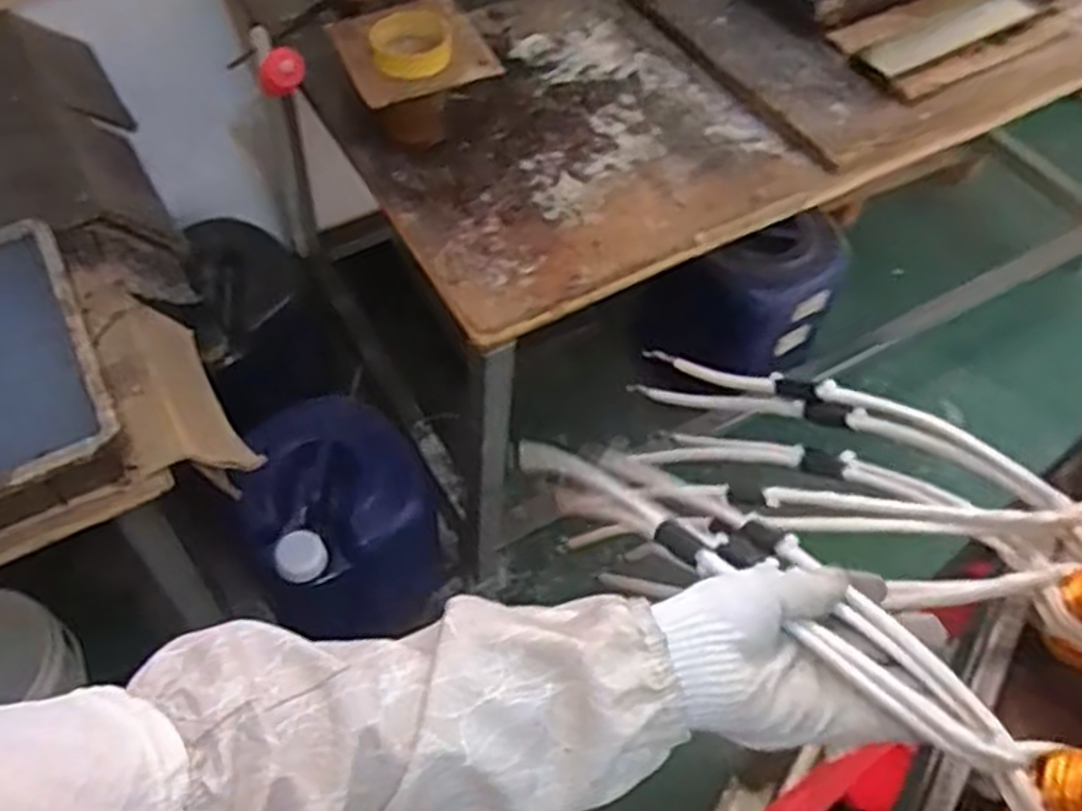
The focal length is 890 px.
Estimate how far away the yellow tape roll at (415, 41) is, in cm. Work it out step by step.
Edge pixels: (368, 46), (454, 46)
Actual size ≈ 9.3 cm
Size in the image = 454 − 368 = 86 px
Distance from the camera = focal length × actual size / size in the image = 890 × 9.3 / 86 = 96.2 cm
